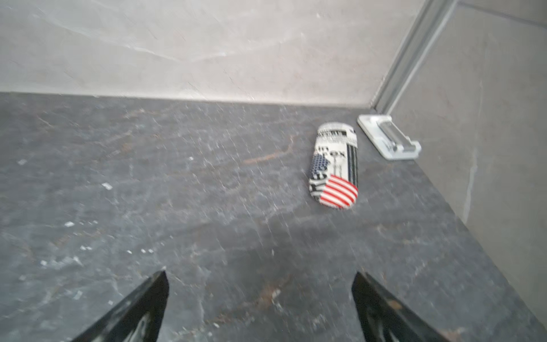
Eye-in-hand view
Teleop check — nudging the hand 60 mm forward, would it still be short of the flag-printed can? (Y/N) Answer: Y.
Which way is the flag-printed can from the fingertips, left or right, and how far, in mm? No need to be exact. Answer: 86 mm right.
